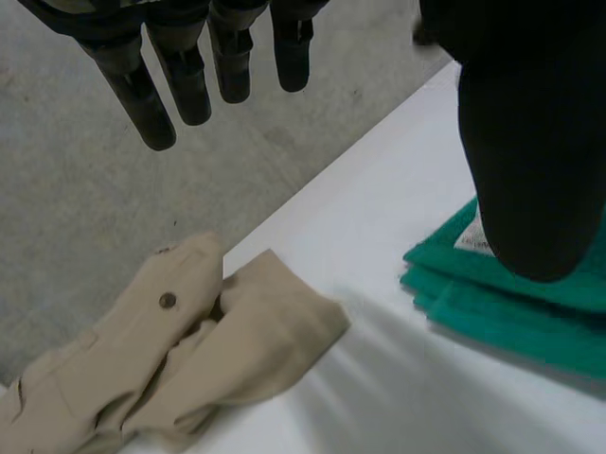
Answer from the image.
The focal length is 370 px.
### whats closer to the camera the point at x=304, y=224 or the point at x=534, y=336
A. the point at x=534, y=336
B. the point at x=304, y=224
A

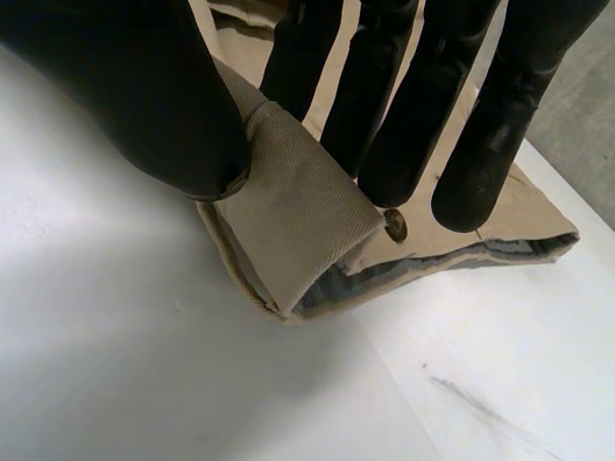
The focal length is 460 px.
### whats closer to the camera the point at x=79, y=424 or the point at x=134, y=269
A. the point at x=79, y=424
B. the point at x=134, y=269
A

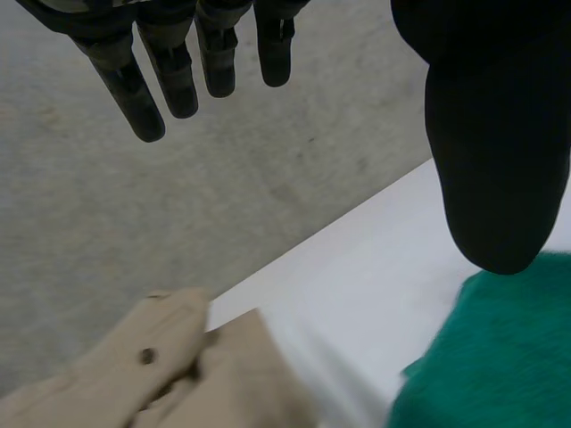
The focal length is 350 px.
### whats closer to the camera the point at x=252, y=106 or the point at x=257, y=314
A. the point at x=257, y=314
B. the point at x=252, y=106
A

